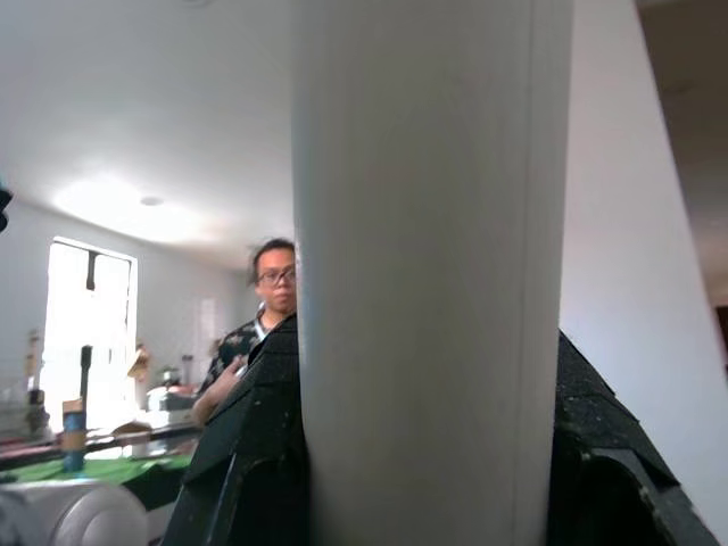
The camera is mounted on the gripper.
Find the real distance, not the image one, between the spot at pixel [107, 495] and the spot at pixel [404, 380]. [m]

0.312 m.

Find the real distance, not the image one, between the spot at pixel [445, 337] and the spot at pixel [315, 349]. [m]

0.017 m.

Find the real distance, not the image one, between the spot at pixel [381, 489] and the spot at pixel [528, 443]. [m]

0.019 m.

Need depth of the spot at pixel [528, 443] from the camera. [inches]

2.3 in.

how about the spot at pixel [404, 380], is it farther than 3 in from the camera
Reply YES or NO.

NO.

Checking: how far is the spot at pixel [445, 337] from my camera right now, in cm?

5.4 cm.

